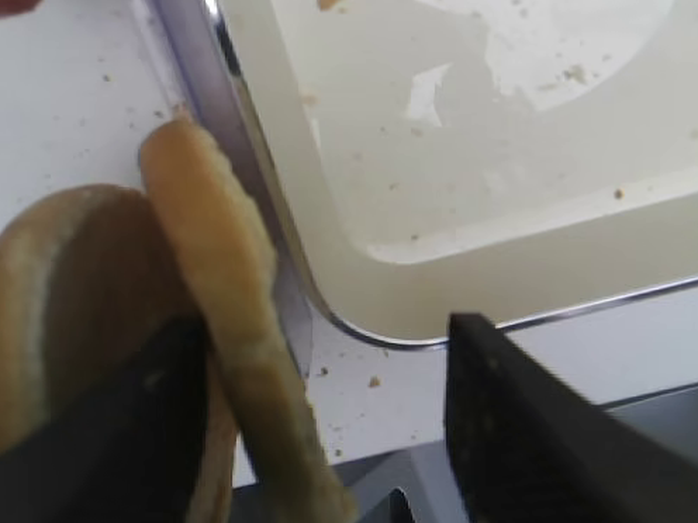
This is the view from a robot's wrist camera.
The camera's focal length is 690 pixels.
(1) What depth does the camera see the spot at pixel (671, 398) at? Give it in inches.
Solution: 17.7 inches.
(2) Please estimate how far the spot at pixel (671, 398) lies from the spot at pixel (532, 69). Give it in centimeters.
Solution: 34.7 centimeters.
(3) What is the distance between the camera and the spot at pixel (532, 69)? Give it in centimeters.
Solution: 16.8 centimeters.
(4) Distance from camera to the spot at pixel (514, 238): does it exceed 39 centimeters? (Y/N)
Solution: N.
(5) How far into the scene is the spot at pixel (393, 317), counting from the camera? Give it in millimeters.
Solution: 181 millimeters.
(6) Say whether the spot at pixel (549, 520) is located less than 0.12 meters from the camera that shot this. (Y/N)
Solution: Y.
